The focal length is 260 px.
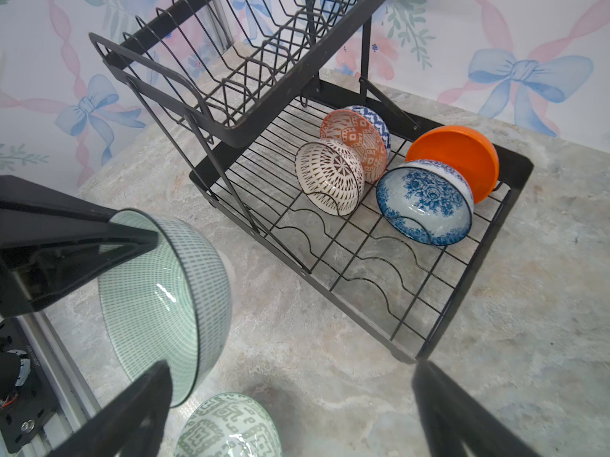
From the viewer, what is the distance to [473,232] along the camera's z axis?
378 mm

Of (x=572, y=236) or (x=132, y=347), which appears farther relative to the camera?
(x=572, y=236)

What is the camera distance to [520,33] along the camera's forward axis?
1.212 ft

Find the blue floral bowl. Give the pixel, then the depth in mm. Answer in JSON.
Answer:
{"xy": [426, 202], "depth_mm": 372}

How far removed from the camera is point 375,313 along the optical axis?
348mm

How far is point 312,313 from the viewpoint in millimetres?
360

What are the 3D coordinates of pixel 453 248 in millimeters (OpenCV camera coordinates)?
(209, 27, 372)

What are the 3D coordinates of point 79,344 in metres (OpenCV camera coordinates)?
(-0.356, 0.172, 0.387)

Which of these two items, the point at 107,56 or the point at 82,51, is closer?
the point at 107,56

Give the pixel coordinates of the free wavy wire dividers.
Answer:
(378,253)

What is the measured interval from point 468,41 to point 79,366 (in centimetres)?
75.7

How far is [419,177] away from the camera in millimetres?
356

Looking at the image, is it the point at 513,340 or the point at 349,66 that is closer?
the point at 513,340

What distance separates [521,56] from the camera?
386 mm

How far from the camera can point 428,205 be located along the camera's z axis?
0.371 m

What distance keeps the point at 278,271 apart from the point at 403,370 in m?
0.205

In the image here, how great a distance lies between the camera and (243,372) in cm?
34.0

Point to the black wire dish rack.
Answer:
(517,174)

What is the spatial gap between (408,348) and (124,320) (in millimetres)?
308

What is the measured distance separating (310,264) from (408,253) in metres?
0.144

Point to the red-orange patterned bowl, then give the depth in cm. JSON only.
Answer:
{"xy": [358, 142], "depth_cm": 43.0}

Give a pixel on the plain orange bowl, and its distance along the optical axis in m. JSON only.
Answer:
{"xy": [458, 154], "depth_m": 0.346}
